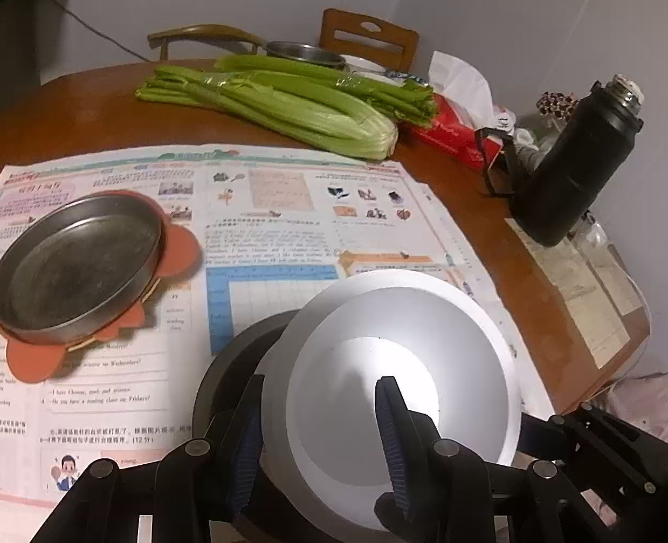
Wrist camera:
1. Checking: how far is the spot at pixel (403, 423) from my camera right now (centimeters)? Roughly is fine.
9
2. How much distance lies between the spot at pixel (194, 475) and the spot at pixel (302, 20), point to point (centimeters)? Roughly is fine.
155
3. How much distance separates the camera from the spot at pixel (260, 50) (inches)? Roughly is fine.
42
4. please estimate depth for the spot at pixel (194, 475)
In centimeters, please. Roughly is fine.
6
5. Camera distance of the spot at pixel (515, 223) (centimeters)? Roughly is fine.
46
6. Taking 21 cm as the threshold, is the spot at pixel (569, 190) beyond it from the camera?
yes
